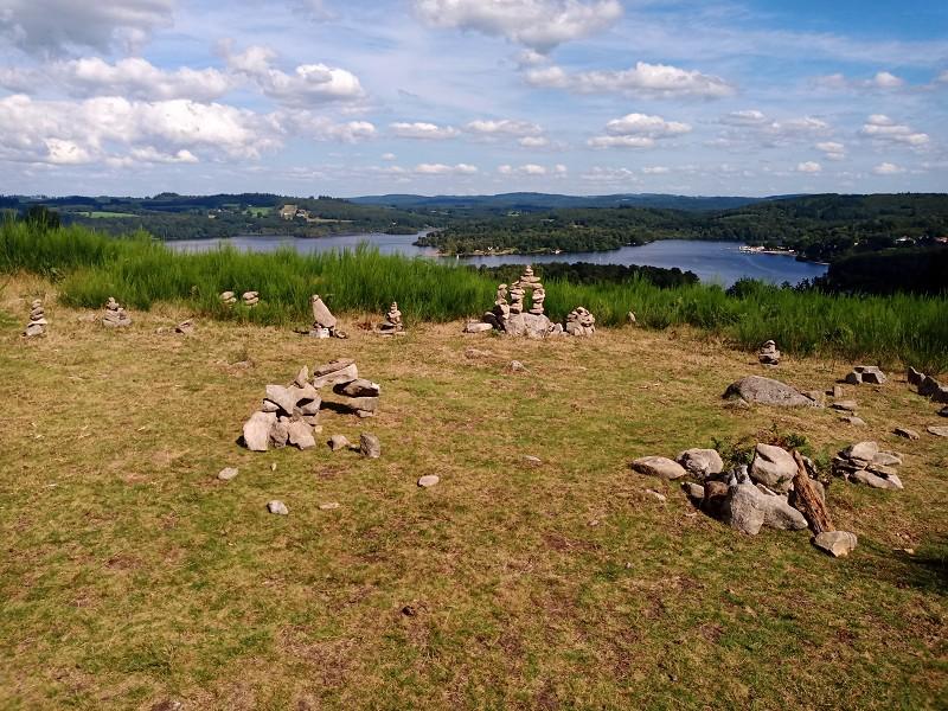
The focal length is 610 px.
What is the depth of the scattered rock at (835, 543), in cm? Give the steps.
Endpoints: (813, 542), (857, 542)
Actual span ≈ 33.8 cm
Span in the image = 857 - 813 = 44 px
Distance = focal length × actual span / span in the image = 610 × 33.8 / 44 = 468.6 cm
